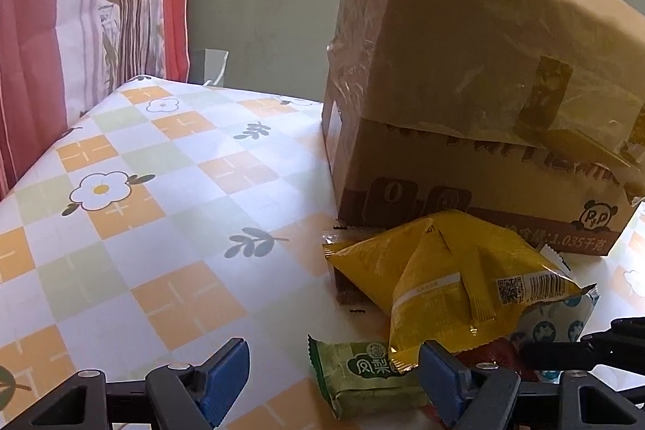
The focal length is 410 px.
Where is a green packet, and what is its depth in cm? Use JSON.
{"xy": [373, 373], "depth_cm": 21.3}
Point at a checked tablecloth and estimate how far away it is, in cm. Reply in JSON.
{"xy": [121, 236], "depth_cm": 27.4}
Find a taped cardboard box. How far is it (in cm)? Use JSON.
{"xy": [478, 98], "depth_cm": 24.3}
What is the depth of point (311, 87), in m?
1.424
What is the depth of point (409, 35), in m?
0.217
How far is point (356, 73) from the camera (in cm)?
27.3
